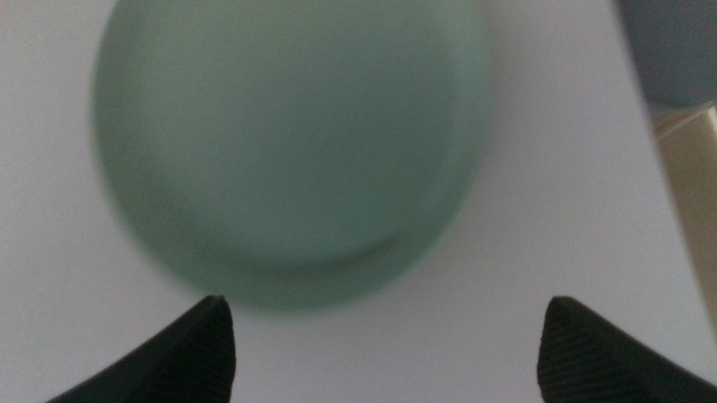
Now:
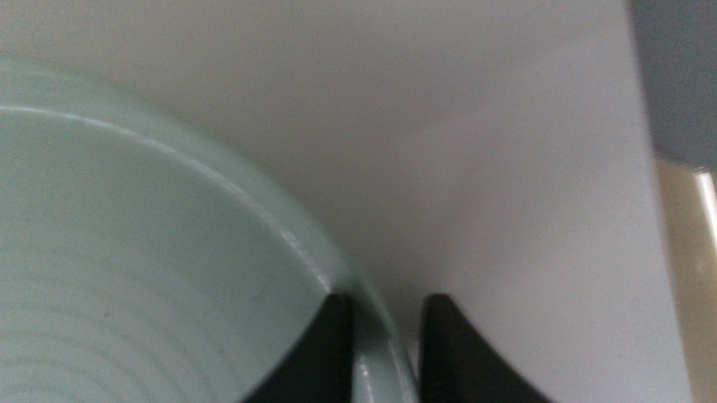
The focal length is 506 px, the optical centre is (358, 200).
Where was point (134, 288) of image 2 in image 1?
[337, 56]
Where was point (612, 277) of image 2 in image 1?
[587, 53]
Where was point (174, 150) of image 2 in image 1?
out of view
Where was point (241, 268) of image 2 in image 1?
[389, 45]
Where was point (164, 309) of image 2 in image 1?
[350, 67]
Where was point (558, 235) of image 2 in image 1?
[554, 29]
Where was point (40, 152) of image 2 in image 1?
out of view
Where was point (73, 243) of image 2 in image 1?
[310, 35]
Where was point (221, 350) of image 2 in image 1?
[377, 90]
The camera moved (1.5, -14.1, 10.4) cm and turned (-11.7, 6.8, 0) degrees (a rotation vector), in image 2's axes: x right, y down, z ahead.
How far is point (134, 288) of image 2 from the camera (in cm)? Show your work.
In image 1: (337, 56)
Lens distortion: small
Without the rotation = (337, 56) rotated by (11.7, -6.8, 0) degrees = (272, -67)
Shift in y = -67 − 288 = -355 px
Pixels from centre = -67 − 200 = -267 px
Depth = (focal length × move down − pixels from centre × move ahead) ÷ shift = (506 × (-14.1) − (-267) × 10.4) ÷ (-355) = (-7134.6 − (-2776.8)) ÷ (-355) = -4357.8 ÷ (-355) = 12.3 cm
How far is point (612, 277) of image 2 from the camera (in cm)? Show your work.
In image 1: (587, 53)
Lens distortion: small
Without the rotation = (587, 53) rotated by (11.7, -6.8, 0) degrees = (534, -58)
Shift in y = -58 − 277 = -335 px
Pixels from centre = -58 − 200 = -258 px
Depth = (focal length × move down − pixels from centre × move ahead) ÷ shift = (506 × (-14.1) − (-258) × 10.4) ÷ (-335) = (-7134.6 − (-2683.2)) ÷ (-335) = -4451.4 ÷ (-335) = 13.3 cm
